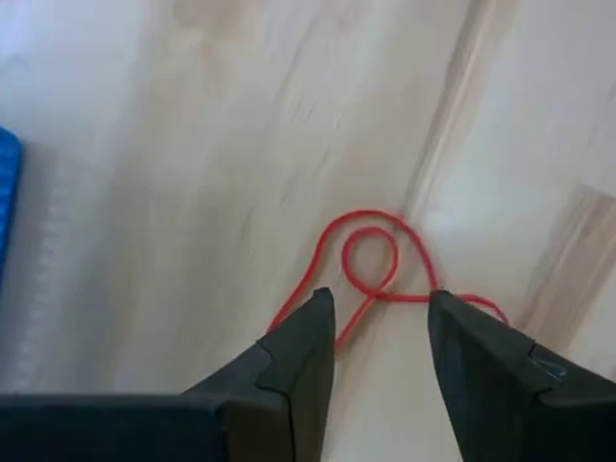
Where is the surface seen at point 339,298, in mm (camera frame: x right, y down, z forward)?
(12, 26, 158)

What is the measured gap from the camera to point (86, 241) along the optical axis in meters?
0.167

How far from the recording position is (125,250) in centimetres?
16.6

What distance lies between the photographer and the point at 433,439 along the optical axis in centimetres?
15.7

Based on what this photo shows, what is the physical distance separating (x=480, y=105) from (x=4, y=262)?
19.2 centimetres

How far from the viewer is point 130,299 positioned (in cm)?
16.6

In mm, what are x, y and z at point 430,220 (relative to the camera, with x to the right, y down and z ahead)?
(47, -4, 154)

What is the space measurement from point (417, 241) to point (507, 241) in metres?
0.034

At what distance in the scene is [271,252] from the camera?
160 mm

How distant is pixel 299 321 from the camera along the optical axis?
3.38 inches

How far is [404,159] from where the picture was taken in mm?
155

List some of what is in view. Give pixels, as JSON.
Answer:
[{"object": "thin red rubber band", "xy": [374, 267]}]

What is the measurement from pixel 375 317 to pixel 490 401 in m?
0.090

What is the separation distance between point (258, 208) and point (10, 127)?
10.0 cm

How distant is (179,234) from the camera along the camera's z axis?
163mm
